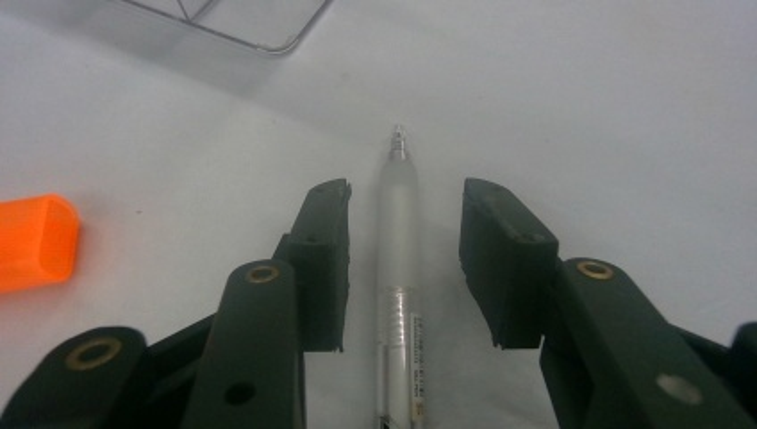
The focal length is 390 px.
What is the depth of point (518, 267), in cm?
7.3
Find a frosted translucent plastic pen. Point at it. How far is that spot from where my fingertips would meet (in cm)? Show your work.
Where the fingertips would meet: at (408, 237), depth ≈ 11.2 cm
Frosted translucent plastic pen: at (400, 326), depth ≈ 10.3 cm
Forward = object depth − fingertip depth = 10.3 − 11.2 = -0.9 cm
Right of the fingertips ≈ -0.3 cm
Down from the fingertips ≈ 2.3 cm
Distance = √(forward² + right² + down²) = √((-0.9)² + (-0.3)² + 2.3²) = 2.5 cm
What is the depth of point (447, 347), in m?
0.104
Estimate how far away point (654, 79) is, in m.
0.148
